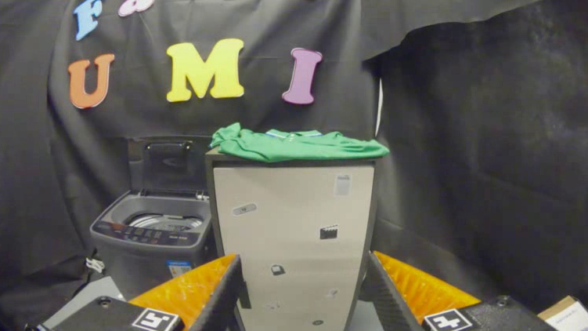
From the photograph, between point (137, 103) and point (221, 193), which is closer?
point (221, 193)

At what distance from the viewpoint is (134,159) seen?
0.779 metres

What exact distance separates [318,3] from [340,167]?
1.000m

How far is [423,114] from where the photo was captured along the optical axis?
786mm

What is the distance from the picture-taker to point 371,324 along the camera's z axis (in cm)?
90.9

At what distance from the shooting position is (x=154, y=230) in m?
0.594

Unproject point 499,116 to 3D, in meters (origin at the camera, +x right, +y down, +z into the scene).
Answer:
(0.508, -0.136, 0.457)

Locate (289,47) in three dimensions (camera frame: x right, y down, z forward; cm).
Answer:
(-2.8, -60.7, 102.2)

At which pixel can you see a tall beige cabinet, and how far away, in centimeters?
[294,242], 56.7 centimeters

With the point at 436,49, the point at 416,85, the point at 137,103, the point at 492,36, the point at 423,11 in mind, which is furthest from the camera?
the point at 137,103

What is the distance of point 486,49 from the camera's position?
43.7 centimetres

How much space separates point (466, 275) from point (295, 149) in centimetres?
71.2

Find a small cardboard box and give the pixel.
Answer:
[568, 317]

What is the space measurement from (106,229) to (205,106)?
72.7 centimetres

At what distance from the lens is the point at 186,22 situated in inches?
35.77

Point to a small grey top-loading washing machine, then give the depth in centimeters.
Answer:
[153, 234], 57.2 centimeters

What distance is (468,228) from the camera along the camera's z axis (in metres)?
0.606

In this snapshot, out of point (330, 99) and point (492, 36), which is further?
point (330, 99)

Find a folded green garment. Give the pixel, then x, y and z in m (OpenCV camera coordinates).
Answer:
[296,144], at (0.005, -0.053, 0.560)

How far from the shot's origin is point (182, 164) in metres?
0.793

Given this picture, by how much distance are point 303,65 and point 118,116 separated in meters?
0.934
